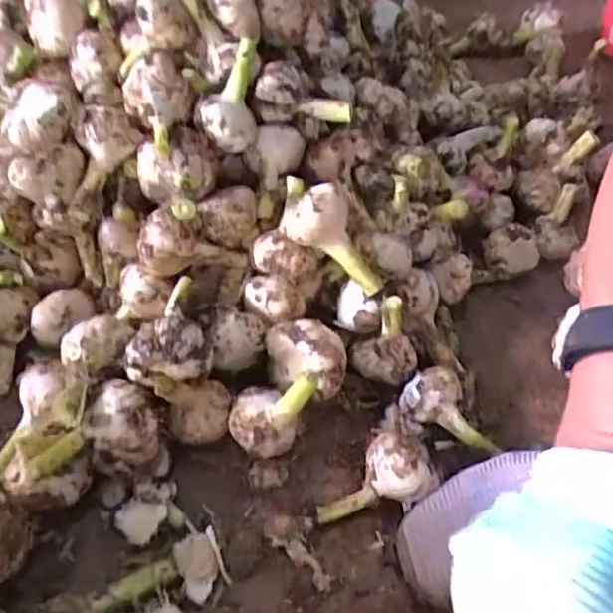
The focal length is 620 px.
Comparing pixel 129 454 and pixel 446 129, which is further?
pixel 446 129

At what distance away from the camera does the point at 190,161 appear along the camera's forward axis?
467 millimetres

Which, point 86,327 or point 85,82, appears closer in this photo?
point 86,327

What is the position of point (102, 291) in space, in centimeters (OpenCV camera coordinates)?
(-16.9, -1.3, 51.3)

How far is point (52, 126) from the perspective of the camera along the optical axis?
0.462m

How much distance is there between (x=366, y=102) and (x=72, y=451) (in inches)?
16.22

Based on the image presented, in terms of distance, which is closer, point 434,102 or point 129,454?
point 129,454

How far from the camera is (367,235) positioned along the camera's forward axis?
497mm

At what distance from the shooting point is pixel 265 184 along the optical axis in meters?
0.502

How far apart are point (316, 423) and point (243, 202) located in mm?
180

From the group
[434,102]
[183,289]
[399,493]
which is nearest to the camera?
[399,493]

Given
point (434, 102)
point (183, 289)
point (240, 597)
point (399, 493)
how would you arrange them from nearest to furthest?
point (240, 597)
point (399, 493)
point (183, 289)
point (434, 102)

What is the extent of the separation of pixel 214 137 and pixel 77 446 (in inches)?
9.66

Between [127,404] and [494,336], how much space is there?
32.3 centimetres

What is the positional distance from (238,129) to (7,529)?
0.312 m

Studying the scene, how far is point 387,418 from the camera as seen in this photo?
475 millimetres

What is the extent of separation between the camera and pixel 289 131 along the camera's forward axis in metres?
0.517

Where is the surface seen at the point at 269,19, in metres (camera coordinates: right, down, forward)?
(-0.032, -0.246, 0.532)

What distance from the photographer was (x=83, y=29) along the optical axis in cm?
55.1

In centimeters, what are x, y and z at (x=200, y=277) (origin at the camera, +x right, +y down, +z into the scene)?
(-8.6, -2.4, 50.7)

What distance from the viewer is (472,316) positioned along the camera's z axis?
0.568 meters

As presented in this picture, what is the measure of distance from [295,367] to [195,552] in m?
0.143

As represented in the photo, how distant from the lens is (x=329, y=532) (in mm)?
428
